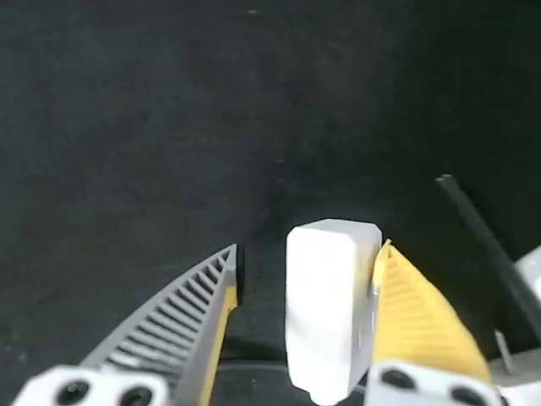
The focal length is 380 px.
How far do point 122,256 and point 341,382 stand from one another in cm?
9.1

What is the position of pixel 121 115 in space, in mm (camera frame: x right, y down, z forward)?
(-53, -31, 146)

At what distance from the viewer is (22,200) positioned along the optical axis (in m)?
0.16

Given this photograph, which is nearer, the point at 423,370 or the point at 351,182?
the point at 423,370

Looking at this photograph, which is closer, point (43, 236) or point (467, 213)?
point (467, 213)

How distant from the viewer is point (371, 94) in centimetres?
12.9

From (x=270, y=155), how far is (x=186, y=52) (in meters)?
0.05

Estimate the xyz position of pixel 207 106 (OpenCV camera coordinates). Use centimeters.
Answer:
(-2.0, -3.3, 14.0)

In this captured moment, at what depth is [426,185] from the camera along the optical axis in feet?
0.42

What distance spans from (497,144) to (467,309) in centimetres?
5.5

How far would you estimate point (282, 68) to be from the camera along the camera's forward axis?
134mm

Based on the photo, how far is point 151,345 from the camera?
0.09 metres

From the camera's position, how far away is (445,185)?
0.415ft

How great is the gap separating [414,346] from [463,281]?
54 millimetres

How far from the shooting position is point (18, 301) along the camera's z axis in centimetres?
16.1

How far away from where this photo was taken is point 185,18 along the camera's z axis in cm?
13.9

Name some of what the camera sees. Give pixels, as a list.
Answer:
- black cable (473, 229)

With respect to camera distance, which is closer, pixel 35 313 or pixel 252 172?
pixel 252 172
